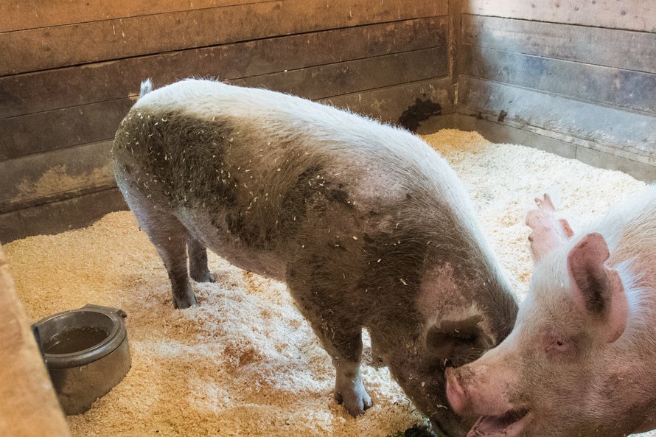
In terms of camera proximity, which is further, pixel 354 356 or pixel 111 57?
pixel 111 57

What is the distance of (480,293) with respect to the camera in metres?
2.27

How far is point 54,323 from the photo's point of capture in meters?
3.09

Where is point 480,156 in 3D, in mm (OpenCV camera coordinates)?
(1287, -530, 5549)

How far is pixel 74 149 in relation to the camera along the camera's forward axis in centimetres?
452

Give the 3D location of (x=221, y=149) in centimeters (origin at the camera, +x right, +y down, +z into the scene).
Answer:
(-46, -30, 281)

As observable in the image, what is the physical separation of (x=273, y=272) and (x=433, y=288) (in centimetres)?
85

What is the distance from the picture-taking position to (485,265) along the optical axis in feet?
7.68

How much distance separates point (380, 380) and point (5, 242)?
2.92 m

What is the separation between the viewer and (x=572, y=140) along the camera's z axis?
527 centimetres

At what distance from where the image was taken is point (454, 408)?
78.4 inches

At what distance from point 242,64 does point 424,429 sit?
3228 millimetres

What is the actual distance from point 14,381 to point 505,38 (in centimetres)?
548

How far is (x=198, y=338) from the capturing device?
3.37m

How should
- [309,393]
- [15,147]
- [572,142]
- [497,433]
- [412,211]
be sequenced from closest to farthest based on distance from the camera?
[497,433]
[412,211]
[309,393]
[15,147]
[572,142]

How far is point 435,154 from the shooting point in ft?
8.89

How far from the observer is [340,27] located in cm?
529

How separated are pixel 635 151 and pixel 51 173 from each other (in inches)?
165

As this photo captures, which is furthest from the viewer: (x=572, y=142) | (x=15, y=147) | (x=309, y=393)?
(x=572, y=142)

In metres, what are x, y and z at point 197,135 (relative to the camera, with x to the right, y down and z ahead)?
(-0.59, -0.37, 2.90)

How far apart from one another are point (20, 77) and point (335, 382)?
290 cm

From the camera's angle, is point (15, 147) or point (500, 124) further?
point (500, 124)

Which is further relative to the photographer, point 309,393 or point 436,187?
point 309,393
